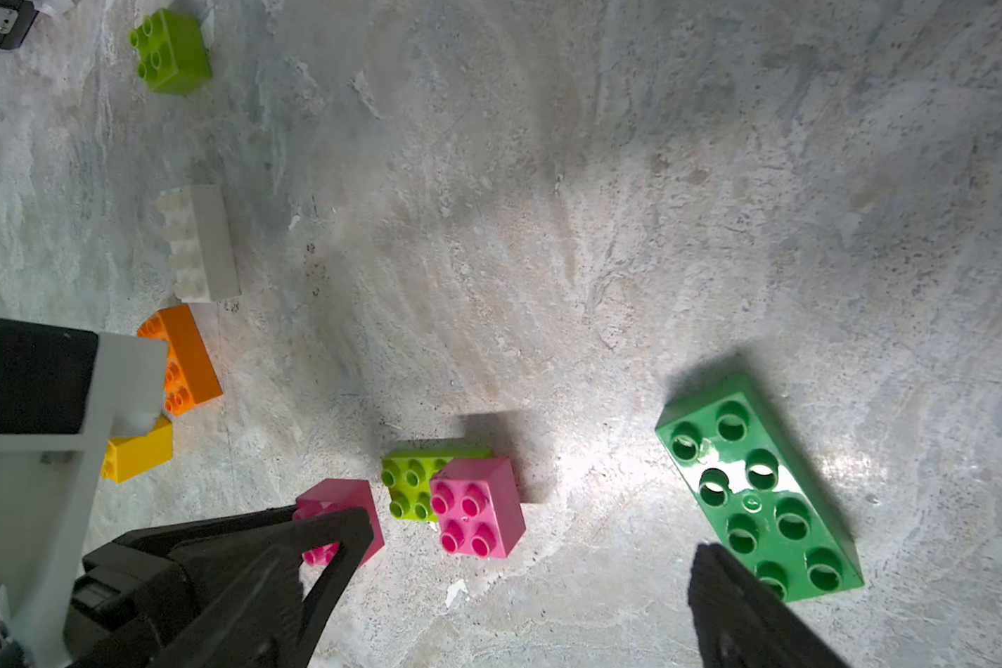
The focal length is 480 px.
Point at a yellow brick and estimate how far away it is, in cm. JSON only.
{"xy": [136, 452], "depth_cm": 34.5}
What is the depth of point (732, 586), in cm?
8.3
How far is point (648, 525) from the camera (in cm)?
19.0
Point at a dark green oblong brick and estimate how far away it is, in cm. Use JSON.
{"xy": [758, 493], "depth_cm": 15.1}
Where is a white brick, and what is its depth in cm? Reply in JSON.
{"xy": [197, 243], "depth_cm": 27.4}
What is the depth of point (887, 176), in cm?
13.8
